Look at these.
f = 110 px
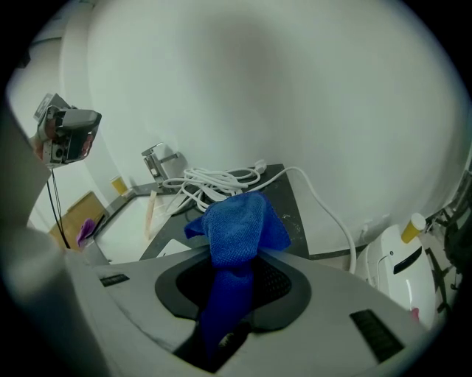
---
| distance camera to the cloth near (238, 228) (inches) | 3.4 |
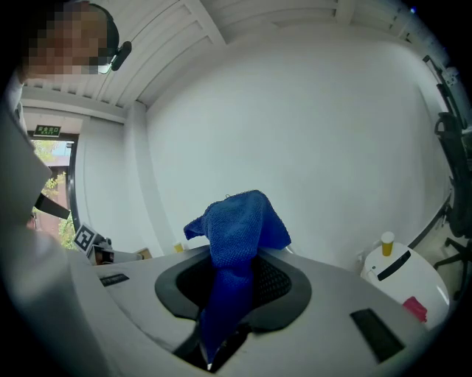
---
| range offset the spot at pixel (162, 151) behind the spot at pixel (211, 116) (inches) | 11.8 |
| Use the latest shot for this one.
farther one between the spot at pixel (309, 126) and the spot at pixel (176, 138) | spot at pixel (176, 138) |
